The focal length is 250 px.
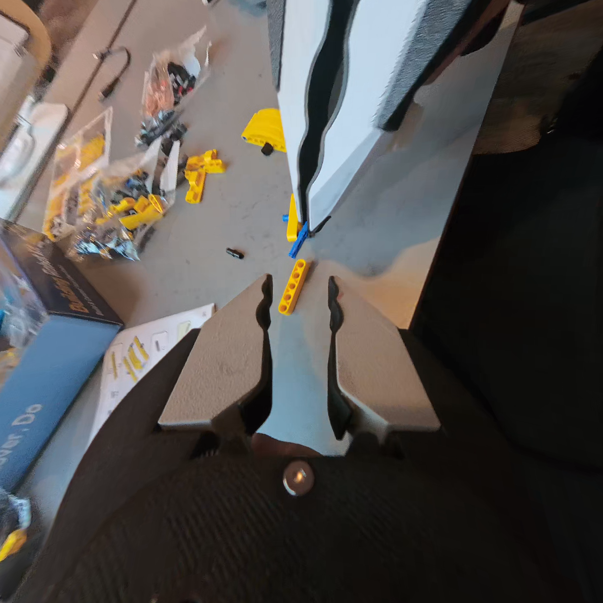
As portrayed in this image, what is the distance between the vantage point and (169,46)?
34.7cm

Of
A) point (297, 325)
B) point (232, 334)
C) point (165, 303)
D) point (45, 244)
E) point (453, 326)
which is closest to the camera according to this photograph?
point (232, 334)

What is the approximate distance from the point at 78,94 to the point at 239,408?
0.636 meters

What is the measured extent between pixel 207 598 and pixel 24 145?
689mm

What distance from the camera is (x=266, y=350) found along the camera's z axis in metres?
0.086

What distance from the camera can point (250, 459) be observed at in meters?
0.053

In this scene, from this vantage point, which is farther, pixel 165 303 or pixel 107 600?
pixel 165 303

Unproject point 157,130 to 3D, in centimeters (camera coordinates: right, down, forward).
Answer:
(-16.1, -19.1, 28.3)

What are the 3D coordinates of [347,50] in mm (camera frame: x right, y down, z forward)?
(17, -94, 95)

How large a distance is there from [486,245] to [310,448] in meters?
0.221

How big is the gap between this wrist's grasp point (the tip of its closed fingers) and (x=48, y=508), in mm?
296

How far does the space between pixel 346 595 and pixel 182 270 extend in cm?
23.4

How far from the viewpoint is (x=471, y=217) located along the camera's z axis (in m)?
0.234

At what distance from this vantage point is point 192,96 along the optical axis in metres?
0.293

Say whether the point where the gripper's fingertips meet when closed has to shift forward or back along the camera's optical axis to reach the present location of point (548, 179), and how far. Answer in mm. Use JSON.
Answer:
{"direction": "forward", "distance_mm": 53}

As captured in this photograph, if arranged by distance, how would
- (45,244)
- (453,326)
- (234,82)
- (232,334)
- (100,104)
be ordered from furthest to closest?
1. (100,104)
2. (45,244)
3. (234,82)
4. (453,326)
5. (232,334)

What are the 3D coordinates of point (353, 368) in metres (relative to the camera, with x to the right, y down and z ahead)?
(0.016, 0.021, 0.078)

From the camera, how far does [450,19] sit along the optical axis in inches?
2.92

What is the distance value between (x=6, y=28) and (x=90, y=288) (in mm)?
399

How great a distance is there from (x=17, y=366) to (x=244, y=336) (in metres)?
0.218

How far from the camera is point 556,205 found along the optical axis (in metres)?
0.197

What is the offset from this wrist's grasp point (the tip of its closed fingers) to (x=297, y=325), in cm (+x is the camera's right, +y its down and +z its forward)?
(-0.2, 3.1, 2.0)

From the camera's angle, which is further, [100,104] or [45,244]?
[100,104]

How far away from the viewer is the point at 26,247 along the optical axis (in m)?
0.261

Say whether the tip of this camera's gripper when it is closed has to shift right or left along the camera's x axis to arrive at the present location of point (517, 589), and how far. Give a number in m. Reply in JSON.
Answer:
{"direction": "right", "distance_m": 0.032}

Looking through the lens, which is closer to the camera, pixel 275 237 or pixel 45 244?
pixel 275 237

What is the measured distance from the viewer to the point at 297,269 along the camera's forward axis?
175 millimetres
